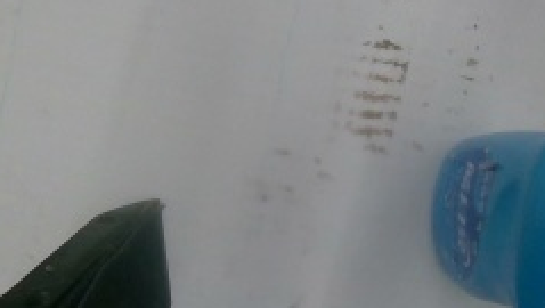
the point at [201, 133] behind the bottle located at [527, 227] (depth) - 176 millimeters
measured distance the point at [46, 3] to the bottle located at [527, 227] - 324 millimeters
spatial distance the point at [407, 90] to the point at [530, 236] - 174 millimeters
Euclidean the point at [436, 122]–the point at [201, 133] - 151 millimeters
